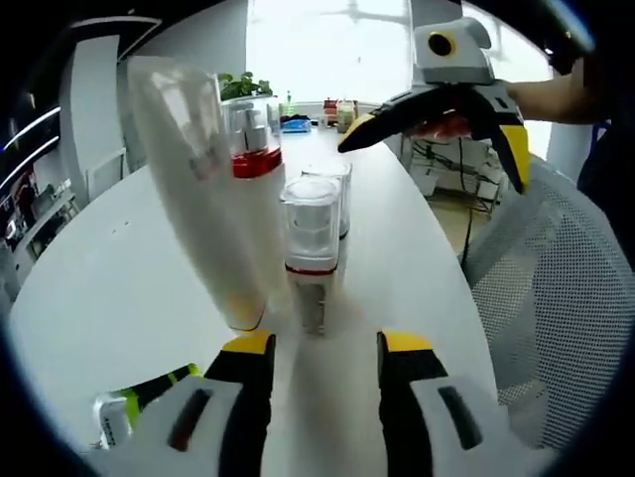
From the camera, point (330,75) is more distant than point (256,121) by 162 centimetres.
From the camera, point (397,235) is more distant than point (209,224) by 19 centimetres.
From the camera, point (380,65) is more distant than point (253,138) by 147 centimetres.
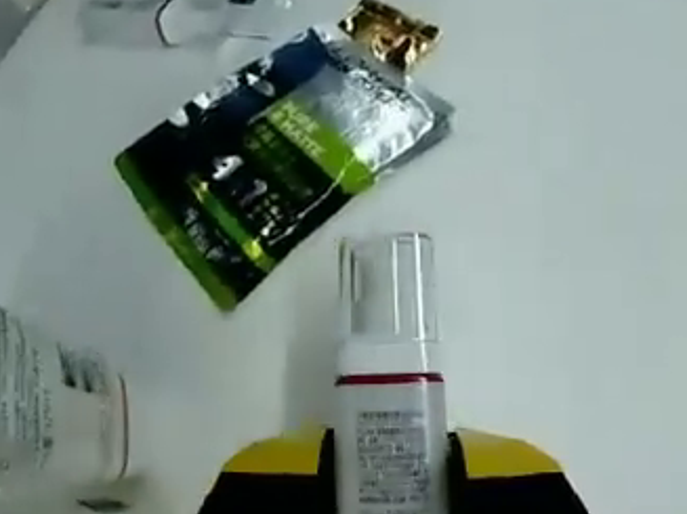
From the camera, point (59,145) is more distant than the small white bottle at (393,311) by 12 centimetres.
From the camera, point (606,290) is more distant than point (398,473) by 9 centimetres.
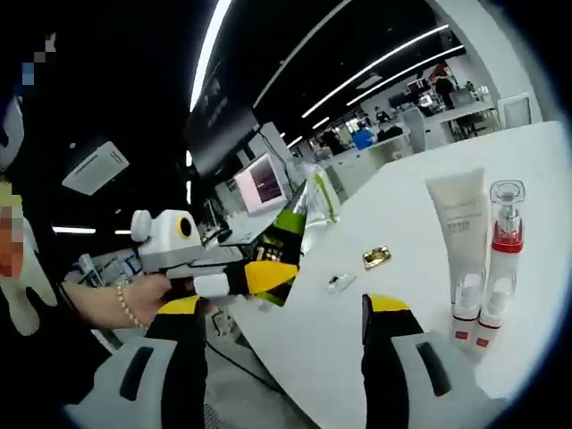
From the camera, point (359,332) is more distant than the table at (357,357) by 4 centimetres.
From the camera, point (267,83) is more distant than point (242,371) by 274 centimetres.
